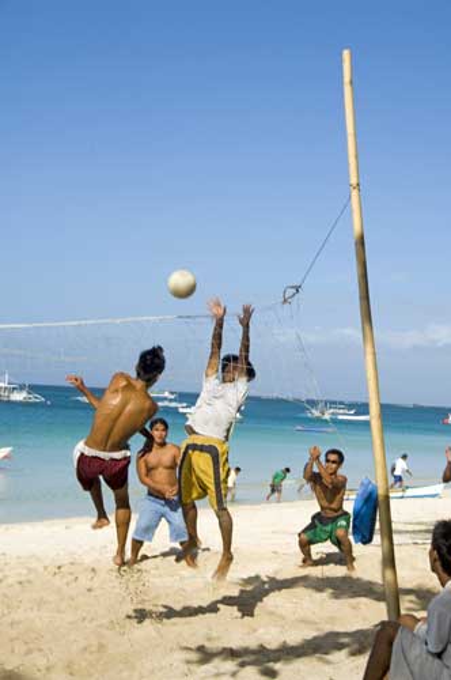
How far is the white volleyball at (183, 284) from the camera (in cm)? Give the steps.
Edge pixels: (182, 269), (182, 299)
Real size: about 25.2 cm
Size in the image = 299 - 269 = 30 px
Focal length: about 730 px
Distance = focal length * real size / size in the image = 730 * 25.2 / 30 = 613.2 cm
